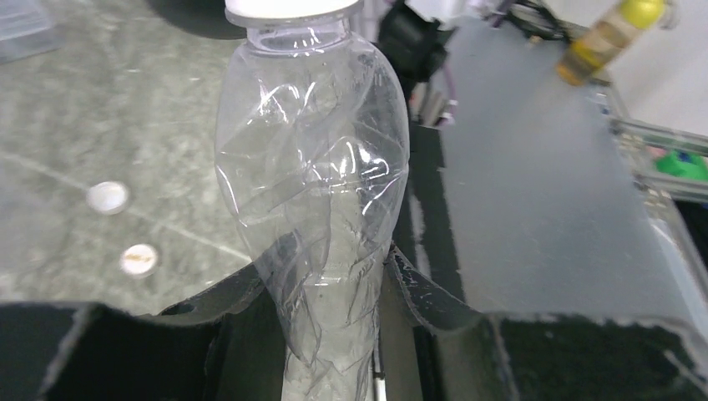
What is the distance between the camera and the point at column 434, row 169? Approximately 49.8 cm.
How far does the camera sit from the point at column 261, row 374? Approximately 8.9 cm.
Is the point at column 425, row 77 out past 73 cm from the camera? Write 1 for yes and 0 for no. 0
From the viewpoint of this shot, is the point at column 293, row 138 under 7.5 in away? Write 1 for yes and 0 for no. 1
